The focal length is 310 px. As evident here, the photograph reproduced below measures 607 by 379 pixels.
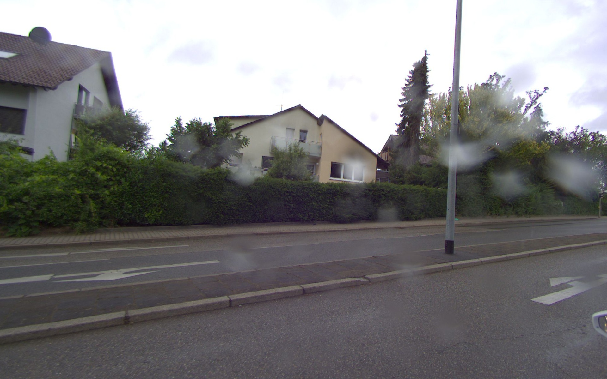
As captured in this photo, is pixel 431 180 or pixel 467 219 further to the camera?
pixel 431 180

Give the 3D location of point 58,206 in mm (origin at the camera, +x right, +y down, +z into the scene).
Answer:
(-8615, 477, 10838)

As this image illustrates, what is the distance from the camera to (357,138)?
2826 cm

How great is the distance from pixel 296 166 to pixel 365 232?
6287 millimetres

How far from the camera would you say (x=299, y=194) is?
16.1 m

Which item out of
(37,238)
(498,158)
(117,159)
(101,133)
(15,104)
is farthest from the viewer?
(498,158)

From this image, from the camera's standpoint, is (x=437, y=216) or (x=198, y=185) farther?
(x=437, y=216)

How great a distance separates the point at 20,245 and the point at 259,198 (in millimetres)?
8446

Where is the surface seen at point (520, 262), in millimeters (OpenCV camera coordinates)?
(5019, 1596, 7275)

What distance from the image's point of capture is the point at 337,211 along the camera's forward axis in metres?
17.3

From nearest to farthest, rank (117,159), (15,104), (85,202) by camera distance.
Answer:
(85,202)
(117,159)
(15,104)

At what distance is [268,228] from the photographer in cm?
1370

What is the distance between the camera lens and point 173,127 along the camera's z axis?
77.9 ft

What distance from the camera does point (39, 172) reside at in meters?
11.5

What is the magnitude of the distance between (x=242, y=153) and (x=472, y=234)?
1990cm

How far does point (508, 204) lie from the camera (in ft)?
89.4

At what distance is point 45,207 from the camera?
10589 mm

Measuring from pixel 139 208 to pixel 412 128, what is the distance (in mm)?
25055

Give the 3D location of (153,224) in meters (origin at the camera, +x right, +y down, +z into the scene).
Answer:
(-6.25, 1.28, 12.77)

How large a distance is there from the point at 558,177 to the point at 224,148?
1336 inches

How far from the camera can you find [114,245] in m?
11.9

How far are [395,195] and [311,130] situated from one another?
12.1 metres

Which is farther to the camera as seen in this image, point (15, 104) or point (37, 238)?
point (15, 104)
